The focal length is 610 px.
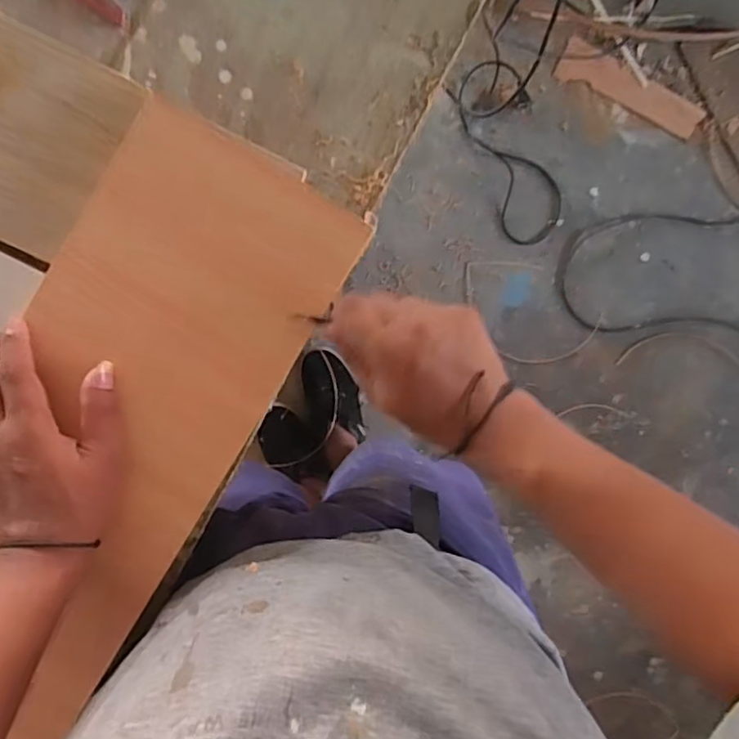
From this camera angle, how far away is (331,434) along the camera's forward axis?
3.854 feet

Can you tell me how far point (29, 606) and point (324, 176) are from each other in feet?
1.06

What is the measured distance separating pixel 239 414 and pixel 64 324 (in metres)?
0.12

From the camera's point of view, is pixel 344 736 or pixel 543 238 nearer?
pixel 344 736

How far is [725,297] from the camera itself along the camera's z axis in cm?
129.8

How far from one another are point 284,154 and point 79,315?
17.7cm

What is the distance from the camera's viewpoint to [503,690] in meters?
0.32

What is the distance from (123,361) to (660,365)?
1.20 m

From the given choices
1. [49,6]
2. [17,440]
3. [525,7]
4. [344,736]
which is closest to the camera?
[344,736]

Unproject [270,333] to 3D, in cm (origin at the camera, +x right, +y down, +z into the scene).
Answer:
(-6.4, -2.4, 39.7)

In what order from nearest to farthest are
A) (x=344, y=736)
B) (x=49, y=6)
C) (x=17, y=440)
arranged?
(x=344, y=736) < (x=17, y=440) < (x=49, y=6)

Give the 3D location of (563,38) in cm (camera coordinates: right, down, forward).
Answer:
(39.6, -67.7, 124.4)

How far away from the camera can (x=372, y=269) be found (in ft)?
4.07

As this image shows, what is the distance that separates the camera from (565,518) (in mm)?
354

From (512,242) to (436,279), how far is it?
0.592ft

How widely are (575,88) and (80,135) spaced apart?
44.37 inches

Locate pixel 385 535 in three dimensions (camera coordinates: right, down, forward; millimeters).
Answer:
(11, 116, 425)

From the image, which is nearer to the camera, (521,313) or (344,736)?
(344,736)

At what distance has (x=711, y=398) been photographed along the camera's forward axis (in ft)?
4.37

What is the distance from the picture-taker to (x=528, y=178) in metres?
1.25

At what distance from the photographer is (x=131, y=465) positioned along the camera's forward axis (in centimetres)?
39.6

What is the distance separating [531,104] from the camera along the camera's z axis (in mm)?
1213

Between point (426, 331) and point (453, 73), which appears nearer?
point (426, 331)
